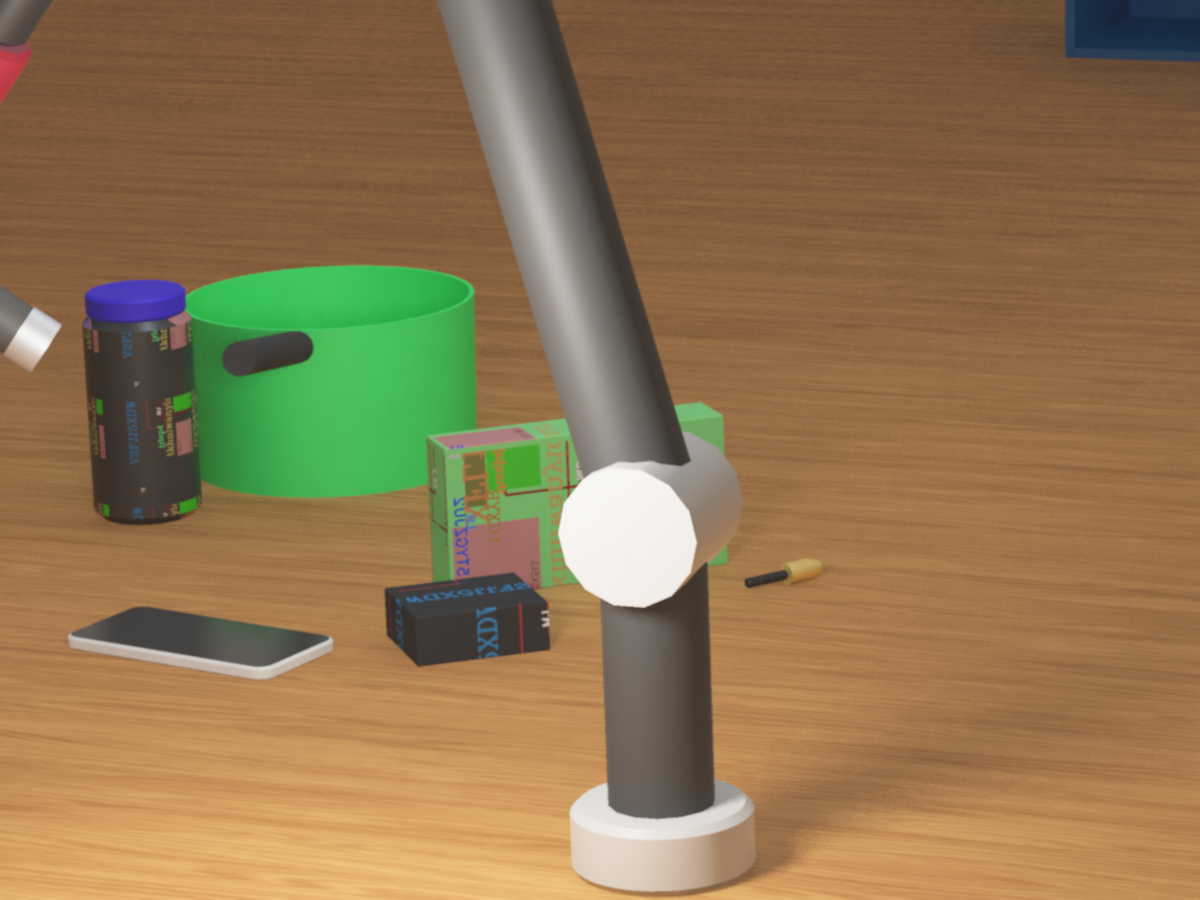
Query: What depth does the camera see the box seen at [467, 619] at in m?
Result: 2.67 m
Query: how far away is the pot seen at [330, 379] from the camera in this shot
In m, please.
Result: 3.02 m
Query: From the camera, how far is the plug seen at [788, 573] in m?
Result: 2.80 m
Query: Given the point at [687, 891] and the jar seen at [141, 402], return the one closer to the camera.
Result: the point at [687, 891]
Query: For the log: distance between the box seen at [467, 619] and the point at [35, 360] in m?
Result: 0.39 m
